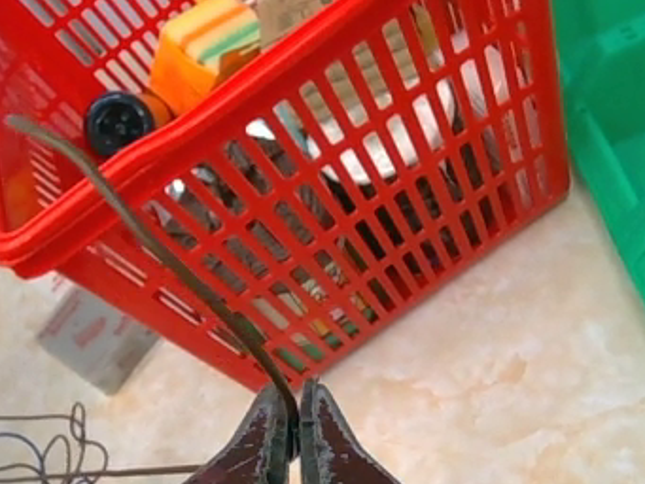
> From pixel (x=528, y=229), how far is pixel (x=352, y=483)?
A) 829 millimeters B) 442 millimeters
B
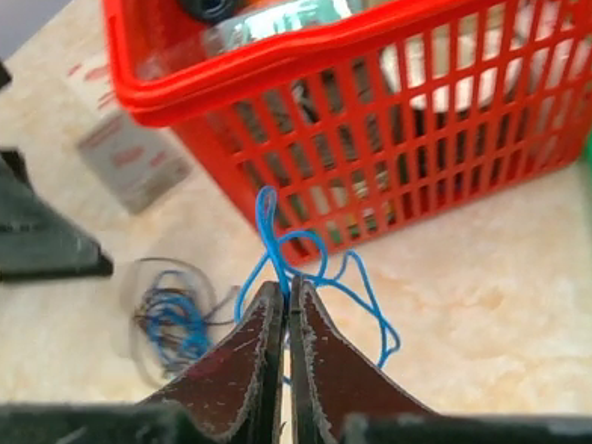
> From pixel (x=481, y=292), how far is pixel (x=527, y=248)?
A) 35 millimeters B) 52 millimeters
B
